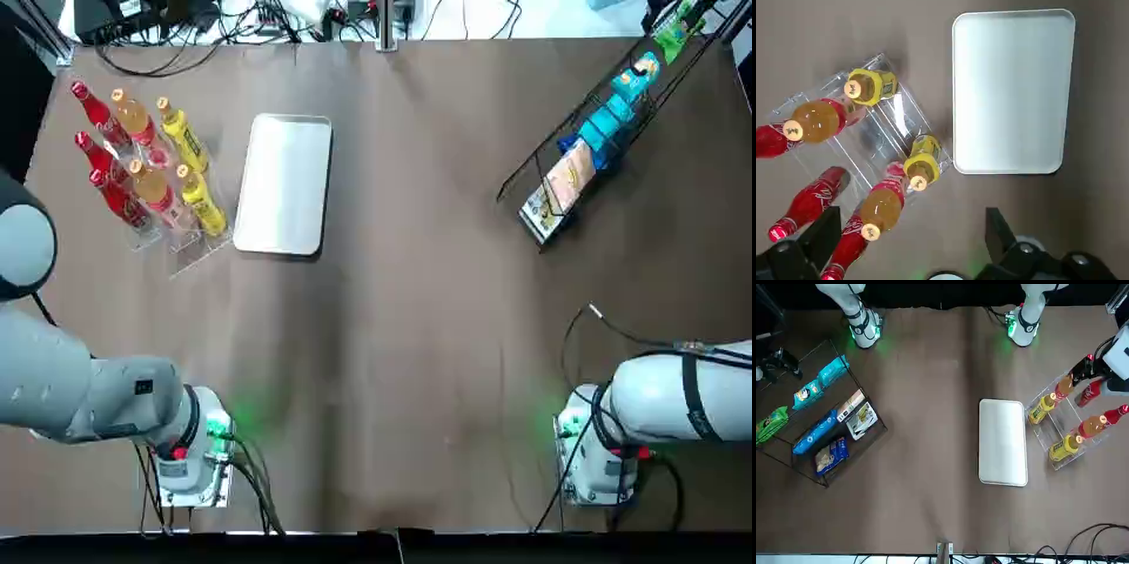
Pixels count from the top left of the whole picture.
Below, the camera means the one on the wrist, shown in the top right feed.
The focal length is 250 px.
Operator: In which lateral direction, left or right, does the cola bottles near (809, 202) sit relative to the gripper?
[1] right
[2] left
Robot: 2
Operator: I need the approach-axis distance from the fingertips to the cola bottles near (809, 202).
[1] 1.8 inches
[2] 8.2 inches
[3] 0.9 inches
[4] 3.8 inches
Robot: 2
